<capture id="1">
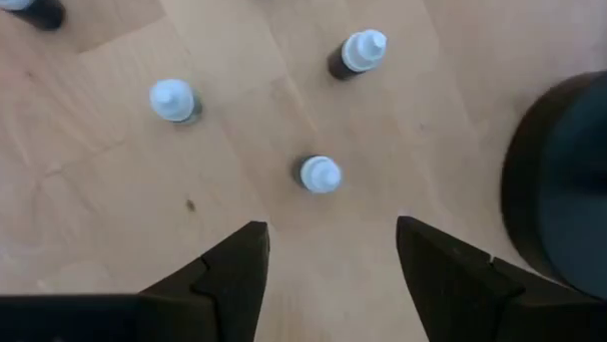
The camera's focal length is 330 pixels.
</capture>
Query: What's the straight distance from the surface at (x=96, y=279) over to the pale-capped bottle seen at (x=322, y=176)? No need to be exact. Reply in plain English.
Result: Around 126 mm, point to point.
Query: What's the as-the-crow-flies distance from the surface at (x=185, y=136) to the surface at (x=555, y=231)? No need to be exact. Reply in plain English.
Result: Approximately 216 mm.
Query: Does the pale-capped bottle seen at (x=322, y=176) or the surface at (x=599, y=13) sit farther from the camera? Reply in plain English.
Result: Looks like the surface at (x=599, y=13).
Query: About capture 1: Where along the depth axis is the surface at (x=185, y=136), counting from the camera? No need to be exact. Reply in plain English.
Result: I'd estimate 166 mm.
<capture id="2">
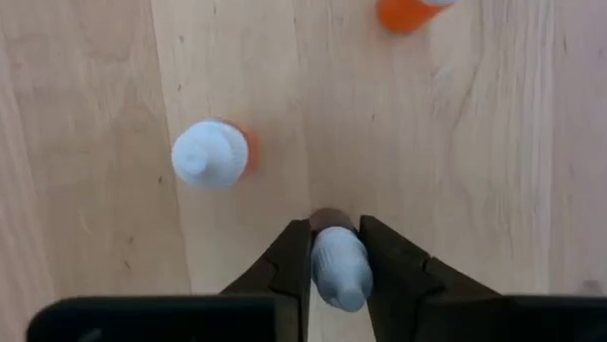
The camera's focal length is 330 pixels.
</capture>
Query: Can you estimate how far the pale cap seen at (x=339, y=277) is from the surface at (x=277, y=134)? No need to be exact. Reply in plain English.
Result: Close to 51 mm.
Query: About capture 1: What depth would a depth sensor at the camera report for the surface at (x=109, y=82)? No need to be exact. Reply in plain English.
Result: Close to 158 mm.
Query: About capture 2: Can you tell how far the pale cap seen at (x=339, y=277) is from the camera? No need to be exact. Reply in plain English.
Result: Close to 78 mm.
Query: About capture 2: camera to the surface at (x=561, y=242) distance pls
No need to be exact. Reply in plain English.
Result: 119 mm.
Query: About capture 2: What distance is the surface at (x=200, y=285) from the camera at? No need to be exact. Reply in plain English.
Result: Looks like 112 mm.
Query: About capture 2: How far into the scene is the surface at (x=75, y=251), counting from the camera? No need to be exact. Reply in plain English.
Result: Approximately 107 mm.
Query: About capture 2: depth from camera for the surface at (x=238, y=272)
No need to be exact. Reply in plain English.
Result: The surface at (x=238, y=272) sits about 112 mm away.
